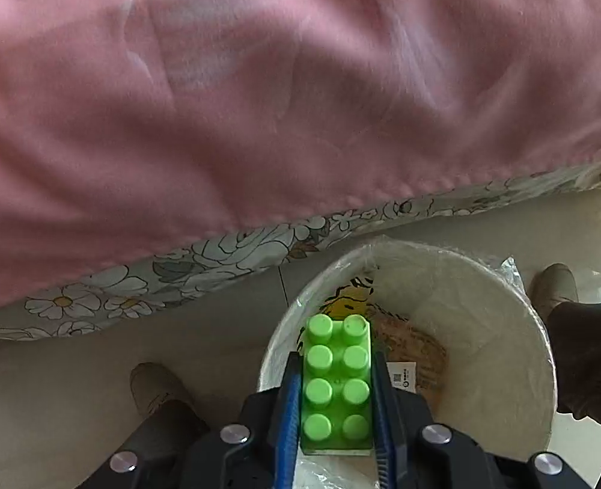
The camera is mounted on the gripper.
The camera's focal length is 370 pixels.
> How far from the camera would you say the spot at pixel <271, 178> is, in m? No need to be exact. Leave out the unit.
0.15
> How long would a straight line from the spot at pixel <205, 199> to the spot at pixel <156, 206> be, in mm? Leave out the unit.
21
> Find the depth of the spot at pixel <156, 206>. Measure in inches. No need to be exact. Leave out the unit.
6
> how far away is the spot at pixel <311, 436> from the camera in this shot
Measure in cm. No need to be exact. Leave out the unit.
9
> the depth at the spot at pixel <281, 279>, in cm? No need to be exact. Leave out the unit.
59
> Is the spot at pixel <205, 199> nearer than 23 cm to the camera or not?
yes
